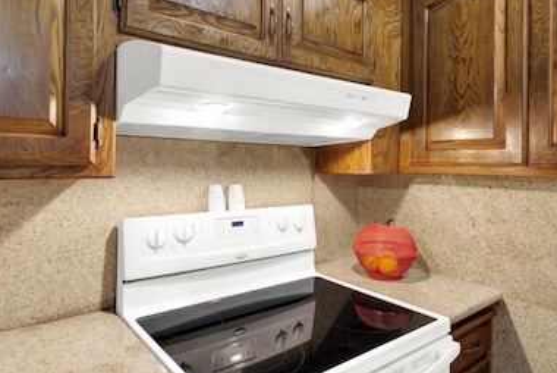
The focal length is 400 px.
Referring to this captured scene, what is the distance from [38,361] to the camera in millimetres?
870

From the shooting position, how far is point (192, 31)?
3.11 feet

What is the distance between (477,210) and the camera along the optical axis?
4.84ft

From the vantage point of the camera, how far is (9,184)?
99 centimetres

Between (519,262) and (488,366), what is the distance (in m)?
0.39

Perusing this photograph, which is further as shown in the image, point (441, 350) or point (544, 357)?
point (544, 357)

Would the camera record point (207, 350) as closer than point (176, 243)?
Yes

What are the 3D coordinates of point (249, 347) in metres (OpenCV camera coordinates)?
(-0.07, 0.39, 1.02)

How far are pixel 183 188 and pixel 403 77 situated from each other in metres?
0.91

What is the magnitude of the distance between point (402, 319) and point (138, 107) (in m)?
0.92

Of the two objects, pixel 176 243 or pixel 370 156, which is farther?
pixel 370 156

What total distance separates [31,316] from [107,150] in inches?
20.4

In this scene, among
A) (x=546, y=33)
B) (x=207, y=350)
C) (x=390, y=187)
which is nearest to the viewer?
(x=207, y=350)

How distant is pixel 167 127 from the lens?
1.05m

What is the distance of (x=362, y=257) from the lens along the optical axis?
4.93ft

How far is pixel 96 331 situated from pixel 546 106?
1.40m

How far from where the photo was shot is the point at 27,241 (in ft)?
3.37

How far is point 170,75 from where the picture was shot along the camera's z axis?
763 millimetres

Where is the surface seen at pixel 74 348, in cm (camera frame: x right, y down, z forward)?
(-47, 37, 94)

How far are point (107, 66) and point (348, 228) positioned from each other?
4.19 feet

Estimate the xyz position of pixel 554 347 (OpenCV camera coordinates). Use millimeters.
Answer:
(876, 505, 1332)

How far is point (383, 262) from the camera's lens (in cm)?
147

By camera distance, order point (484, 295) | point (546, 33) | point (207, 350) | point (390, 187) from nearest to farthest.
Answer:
point (207, 350) → point (546, 33) → point (484, 295) → point (390, 187)
